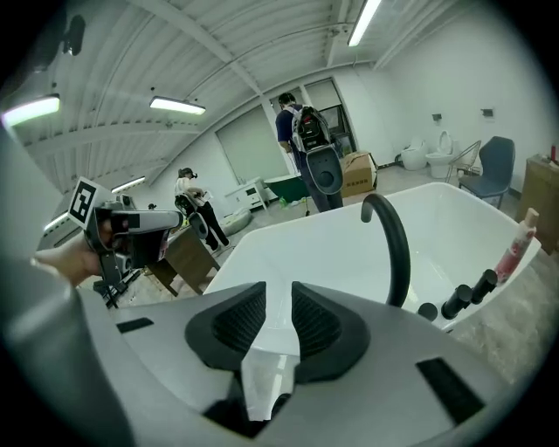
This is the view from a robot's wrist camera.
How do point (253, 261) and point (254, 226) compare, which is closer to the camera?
point (253, 261)
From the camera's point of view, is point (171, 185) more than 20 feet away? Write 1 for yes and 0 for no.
0
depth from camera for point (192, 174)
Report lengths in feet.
6.7 feet
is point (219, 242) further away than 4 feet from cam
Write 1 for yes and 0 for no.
1
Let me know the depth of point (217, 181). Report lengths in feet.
12.3 feet
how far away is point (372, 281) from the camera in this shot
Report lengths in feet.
2.4 feet
